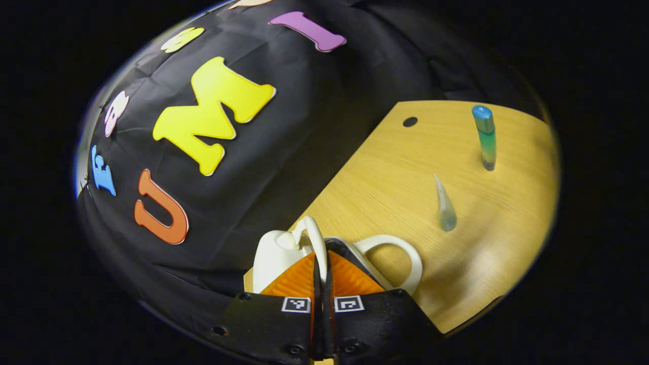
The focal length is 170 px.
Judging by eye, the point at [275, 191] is 47.0 centimeters from the camera.
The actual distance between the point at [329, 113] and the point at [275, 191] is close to 31.1 centimeters.
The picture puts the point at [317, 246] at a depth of 12.2 centimeters.
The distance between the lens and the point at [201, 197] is 40.3 centimeters.
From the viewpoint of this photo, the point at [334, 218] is 42.0 centimeters away.
